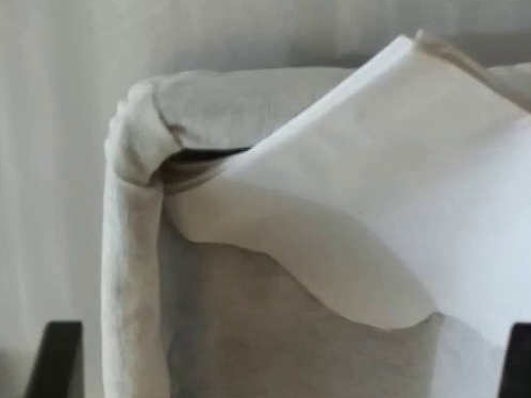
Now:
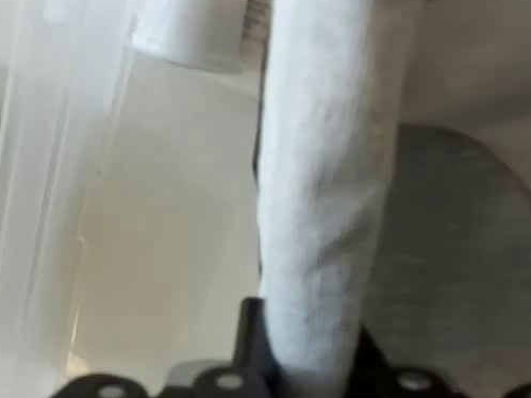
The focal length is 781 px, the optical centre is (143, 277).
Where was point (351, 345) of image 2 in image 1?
on the gripper
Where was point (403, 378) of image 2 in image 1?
on the gripper
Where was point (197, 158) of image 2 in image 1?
out of view
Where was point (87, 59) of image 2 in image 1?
out of view
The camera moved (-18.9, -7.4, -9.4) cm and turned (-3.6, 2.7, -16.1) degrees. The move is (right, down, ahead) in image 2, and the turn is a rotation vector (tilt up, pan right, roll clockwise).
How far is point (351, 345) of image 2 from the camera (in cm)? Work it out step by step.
In image 1: it moves with the camera, so can't triangulate
Estimated depth: about 13.9 cm
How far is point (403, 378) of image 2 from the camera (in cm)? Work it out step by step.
In image 1: it moves with the camera, so can't triangulate
Estimated depth: about 13.0 cm
